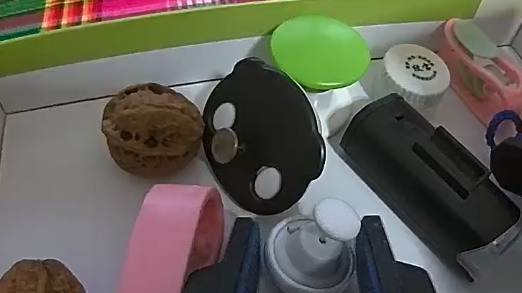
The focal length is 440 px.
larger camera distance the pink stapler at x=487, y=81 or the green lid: pink stapler
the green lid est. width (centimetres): 3.3
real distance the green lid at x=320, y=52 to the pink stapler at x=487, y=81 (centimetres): 7.0
